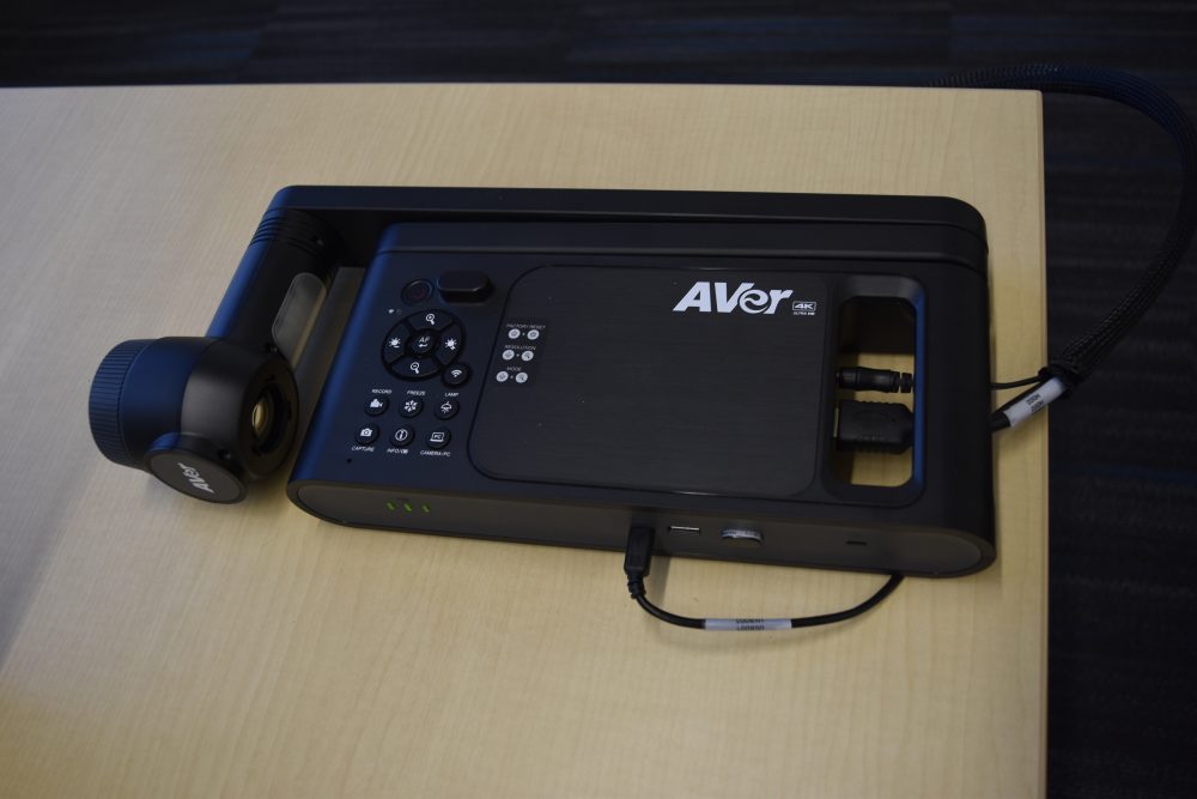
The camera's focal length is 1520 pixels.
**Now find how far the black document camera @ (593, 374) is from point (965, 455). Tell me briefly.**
I get 14.8 centimetres.

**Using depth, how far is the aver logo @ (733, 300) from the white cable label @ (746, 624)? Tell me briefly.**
13.0 centimetres

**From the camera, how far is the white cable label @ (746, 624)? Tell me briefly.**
Its depth is about 58.5 centimetres.

